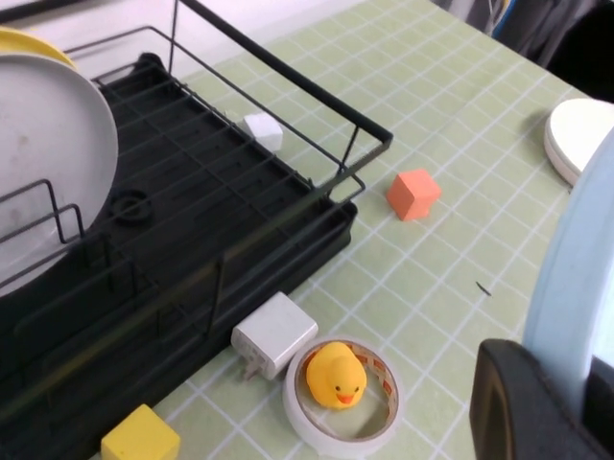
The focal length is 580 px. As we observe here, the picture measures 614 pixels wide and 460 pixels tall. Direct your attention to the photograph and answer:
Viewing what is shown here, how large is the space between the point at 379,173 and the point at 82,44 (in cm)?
33.9

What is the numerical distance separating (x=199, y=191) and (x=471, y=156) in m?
0.351

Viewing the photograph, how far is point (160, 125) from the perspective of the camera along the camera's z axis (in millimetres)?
622

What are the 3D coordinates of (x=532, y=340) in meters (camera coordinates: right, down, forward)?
(0.041, 0.018, 0.104)

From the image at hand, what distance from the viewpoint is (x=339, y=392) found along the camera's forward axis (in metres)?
0.434

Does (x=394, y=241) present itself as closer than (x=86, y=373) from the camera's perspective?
No

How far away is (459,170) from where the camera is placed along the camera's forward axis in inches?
27.34

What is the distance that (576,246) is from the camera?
98 mm

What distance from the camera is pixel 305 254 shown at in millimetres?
513

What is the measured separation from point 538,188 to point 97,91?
1.698 ft

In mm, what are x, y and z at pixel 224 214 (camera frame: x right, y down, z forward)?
(-75, -23, 548)

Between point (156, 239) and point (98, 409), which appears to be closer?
point (98, 409)

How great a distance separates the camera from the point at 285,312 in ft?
1.542

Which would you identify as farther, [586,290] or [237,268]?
[237,268]

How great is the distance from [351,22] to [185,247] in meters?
0.546

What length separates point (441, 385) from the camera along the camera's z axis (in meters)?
0.484

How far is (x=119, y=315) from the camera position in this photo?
1.479 feet

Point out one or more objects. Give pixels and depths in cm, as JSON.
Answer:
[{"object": "white adapter", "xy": [273, 333], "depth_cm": 45.4}, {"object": "yellow block", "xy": [140, 437], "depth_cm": 37.9}, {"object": "yellow duck", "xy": [334, 375], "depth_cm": 44.1}, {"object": "orange block", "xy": [413, 195], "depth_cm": 59.8}, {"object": "white cube", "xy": [261, 129], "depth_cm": 64.4}]
